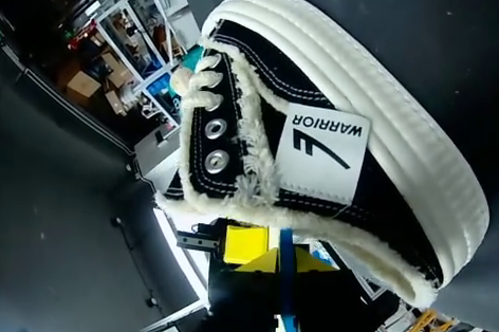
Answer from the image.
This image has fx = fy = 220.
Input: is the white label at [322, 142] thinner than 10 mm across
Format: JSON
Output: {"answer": false}
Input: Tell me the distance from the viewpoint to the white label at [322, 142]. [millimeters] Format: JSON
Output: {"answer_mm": 85}
